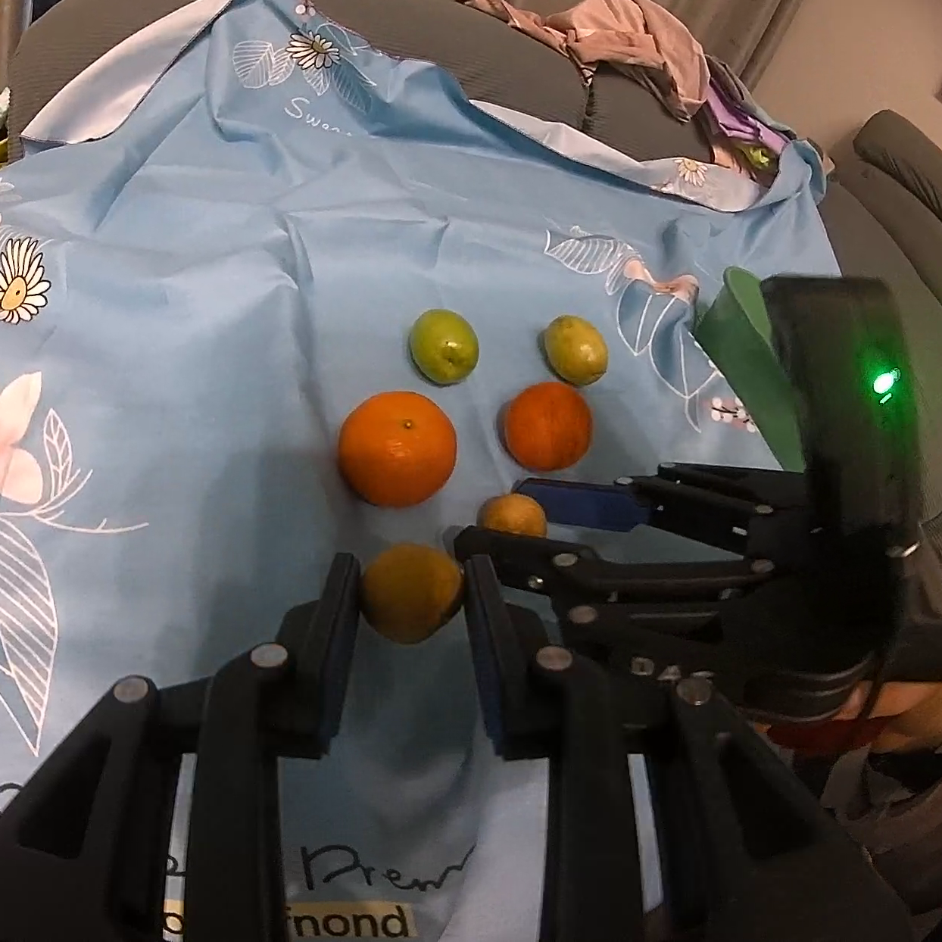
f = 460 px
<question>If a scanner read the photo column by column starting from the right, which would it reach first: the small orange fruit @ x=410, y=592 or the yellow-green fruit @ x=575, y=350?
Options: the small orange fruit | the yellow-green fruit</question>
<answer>the yellow-green fruit</answer>
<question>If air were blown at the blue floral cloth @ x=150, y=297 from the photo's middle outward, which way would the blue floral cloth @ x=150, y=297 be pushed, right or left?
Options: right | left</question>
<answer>left</answer>
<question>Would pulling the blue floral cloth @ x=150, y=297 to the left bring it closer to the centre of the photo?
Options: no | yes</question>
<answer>no</answer>
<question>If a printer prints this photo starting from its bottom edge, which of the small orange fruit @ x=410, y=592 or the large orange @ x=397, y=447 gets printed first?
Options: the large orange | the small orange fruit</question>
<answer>the small orange fruit</answer>
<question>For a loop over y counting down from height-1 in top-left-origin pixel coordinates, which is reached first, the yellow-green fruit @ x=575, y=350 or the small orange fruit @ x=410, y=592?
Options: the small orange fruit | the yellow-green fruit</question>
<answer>the small orange fruit</answer>
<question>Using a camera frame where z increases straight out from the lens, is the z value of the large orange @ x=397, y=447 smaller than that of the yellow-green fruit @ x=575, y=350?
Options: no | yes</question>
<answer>yes</answer>
